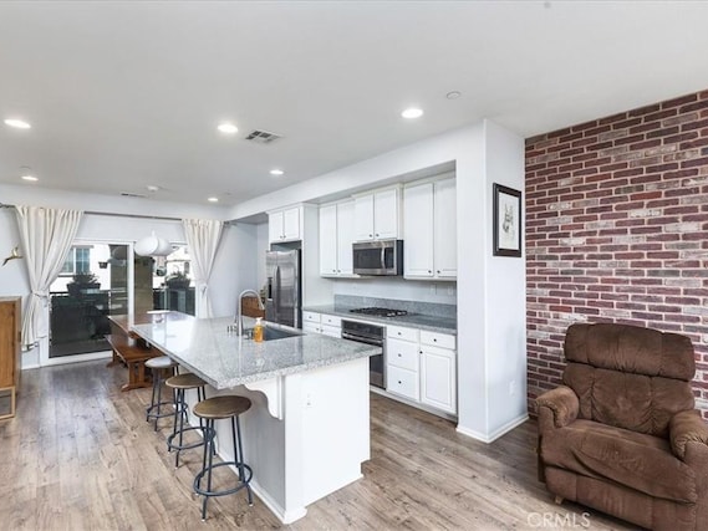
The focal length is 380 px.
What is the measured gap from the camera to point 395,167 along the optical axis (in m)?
3.93

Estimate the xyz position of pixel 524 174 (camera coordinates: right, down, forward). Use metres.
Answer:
(1.61, -0.86, 3.68)

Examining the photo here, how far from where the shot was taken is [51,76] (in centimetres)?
228

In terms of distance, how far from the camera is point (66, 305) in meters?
5.71

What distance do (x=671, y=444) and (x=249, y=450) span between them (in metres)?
2.44

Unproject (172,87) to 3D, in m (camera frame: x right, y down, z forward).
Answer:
(-1.21, -1.18, 2.47)

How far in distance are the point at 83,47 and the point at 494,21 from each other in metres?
2.16

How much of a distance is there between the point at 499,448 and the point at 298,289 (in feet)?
10.4

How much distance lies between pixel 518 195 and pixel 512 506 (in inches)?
98.8

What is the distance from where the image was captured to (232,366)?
2.10m

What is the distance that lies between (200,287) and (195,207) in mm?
1477

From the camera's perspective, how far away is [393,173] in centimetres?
394

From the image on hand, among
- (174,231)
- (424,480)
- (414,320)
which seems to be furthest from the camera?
(174,231)

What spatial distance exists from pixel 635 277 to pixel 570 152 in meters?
1.17

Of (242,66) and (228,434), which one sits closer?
(242,66)

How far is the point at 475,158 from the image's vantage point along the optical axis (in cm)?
325

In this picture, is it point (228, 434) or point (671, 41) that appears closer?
point (671, 41)

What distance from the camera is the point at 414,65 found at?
2.31m

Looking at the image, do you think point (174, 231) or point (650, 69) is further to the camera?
point (174, 231)

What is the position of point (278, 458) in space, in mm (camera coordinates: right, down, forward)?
(-448, 1130, 2216)

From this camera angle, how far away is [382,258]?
439 centimetres

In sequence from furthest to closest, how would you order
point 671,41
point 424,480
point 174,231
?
point 174,231, point 424,480, point 671,41

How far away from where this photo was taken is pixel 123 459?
2814 mm
